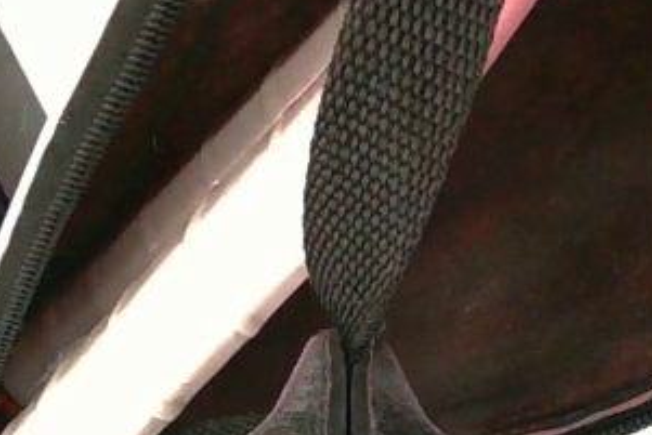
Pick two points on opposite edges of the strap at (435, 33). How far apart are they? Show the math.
Real span ≈ 1.9 cm
Endpoints: (348, 8), (487, 49)
Span in the image = √((487 - 348)² + (49 - 8)²) = 145 px
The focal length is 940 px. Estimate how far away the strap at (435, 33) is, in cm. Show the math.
Depth = focal length × real span / span in the image = 940 × 1.9 / 145 = 12.3 cm
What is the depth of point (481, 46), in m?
0.122
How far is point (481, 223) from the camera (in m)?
0.240
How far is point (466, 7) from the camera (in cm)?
12.0
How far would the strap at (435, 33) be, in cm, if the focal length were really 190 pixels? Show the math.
Depth = focal length × real span / span in the image = 190 × 1.9 / 145 = 2.5 cm
